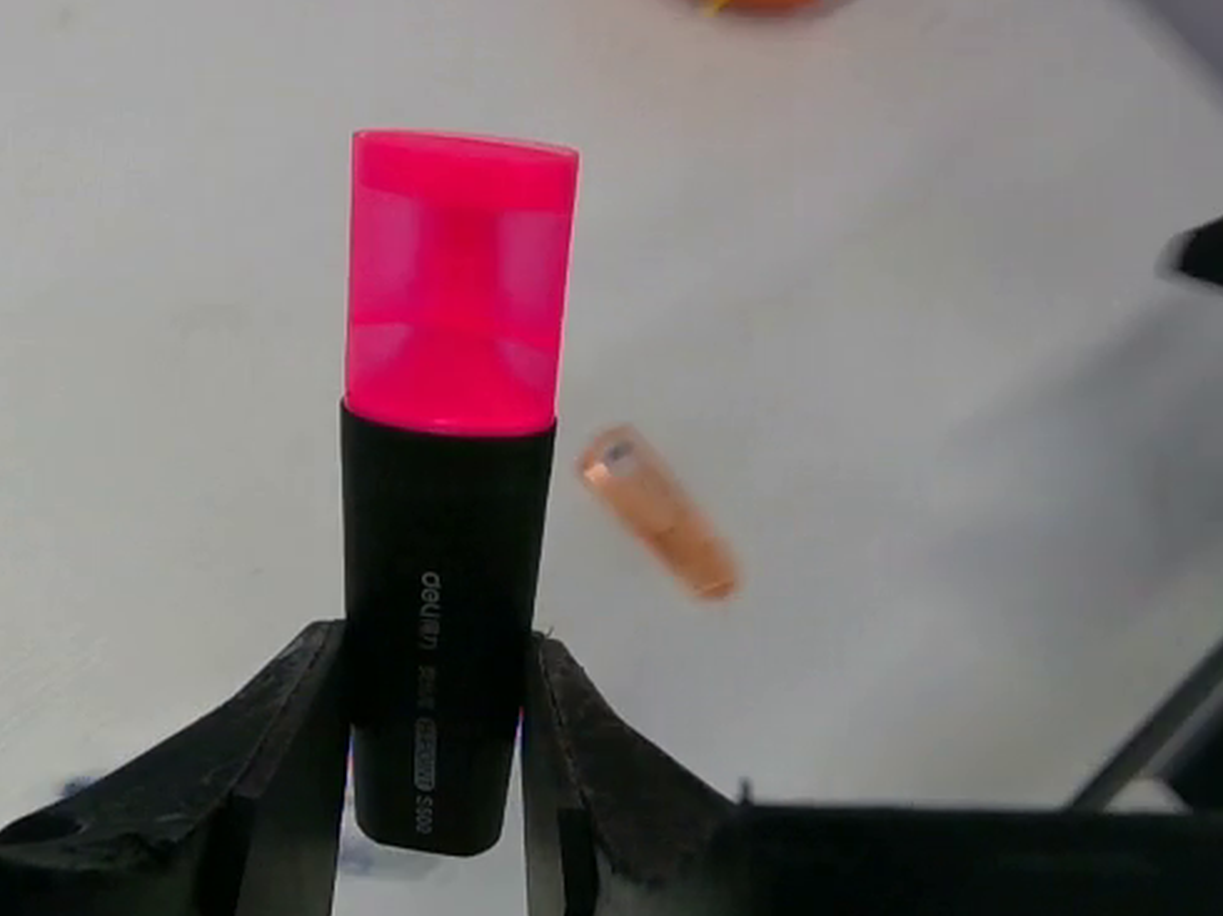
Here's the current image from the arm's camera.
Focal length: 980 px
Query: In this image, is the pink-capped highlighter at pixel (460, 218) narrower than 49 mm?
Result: yes
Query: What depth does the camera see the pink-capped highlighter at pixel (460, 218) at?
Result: Approximately 10.8 cm.
